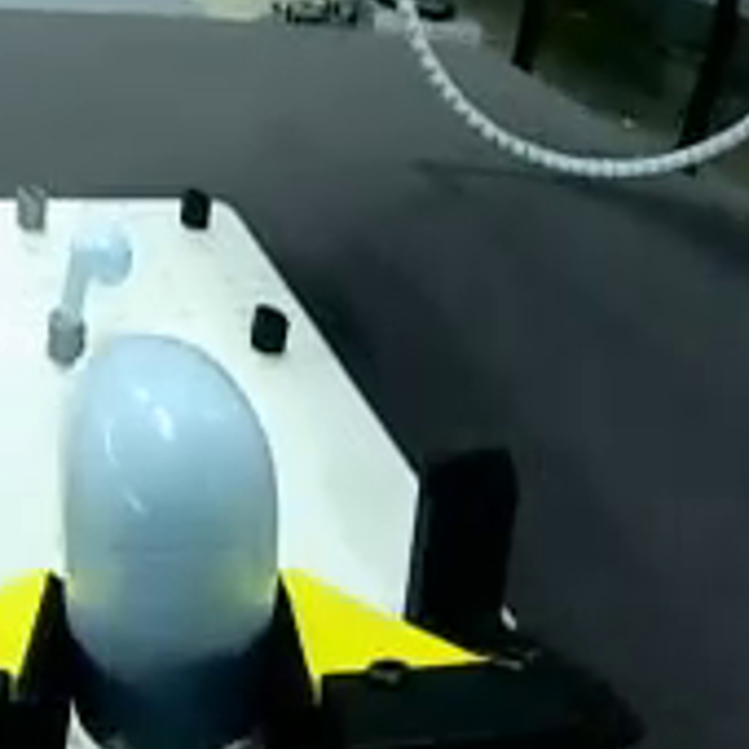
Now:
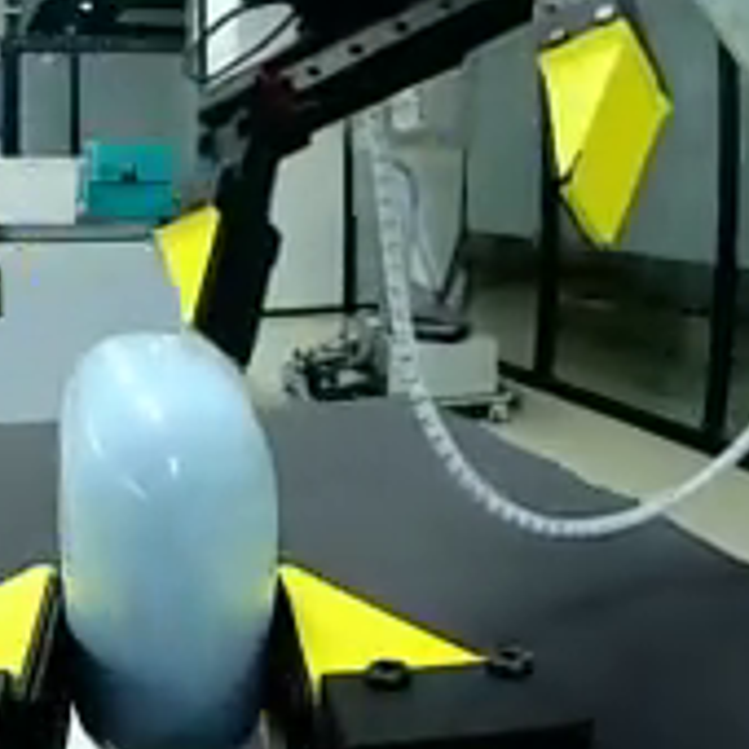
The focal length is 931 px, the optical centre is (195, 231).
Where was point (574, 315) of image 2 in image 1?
[558, 23]
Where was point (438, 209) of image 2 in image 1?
out of view
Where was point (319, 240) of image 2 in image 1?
out of view
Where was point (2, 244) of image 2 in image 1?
out of view
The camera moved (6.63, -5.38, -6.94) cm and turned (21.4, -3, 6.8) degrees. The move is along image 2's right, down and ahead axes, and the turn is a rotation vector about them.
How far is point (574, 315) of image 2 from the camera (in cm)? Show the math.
In image 1: (558, 23)
Lens distortion: too large to triangulate
Depth ≈ 332.2 cm
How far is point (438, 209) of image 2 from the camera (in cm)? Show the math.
In image 1: out of view, so can't triangulate
Depth ≈ 316.6 cm
